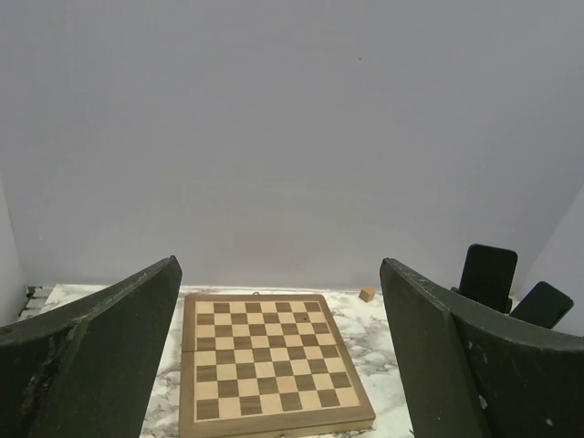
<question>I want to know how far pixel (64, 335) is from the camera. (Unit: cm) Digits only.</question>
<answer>7.6</answer>
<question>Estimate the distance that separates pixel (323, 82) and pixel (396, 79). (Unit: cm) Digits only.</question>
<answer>13.5</answer>
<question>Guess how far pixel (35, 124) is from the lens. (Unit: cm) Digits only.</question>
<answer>55.8</answer>
